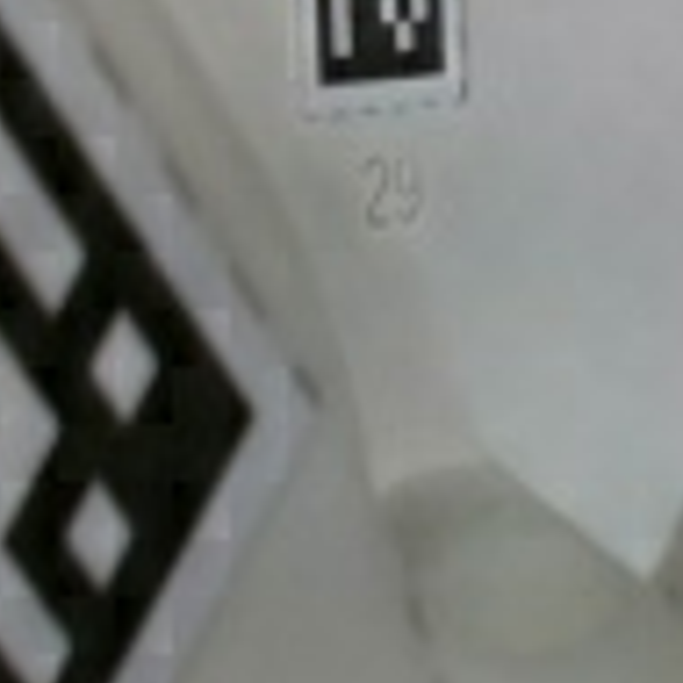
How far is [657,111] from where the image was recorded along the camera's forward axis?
0.184 m

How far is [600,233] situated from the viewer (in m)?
0.183

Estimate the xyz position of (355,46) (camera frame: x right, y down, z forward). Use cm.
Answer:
(0.2, -2.6, 18.2)

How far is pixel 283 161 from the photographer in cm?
18.2

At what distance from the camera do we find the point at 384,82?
0.599 feet

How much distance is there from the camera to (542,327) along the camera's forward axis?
0.183 meters

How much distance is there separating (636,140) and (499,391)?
0.032 metres

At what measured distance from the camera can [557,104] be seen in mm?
183

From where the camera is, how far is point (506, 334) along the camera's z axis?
0.600 ft

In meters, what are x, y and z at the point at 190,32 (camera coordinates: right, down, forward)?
(-0.023, -0.027, 0.182)

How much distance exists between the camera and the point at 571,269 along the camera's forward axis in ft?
0.602

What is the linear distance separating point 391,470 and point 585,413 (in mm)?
32

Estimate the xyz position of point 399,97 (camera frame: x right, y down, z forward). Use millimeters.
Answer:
(9, -22, 183)

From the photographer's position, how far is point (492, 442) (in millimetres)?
183
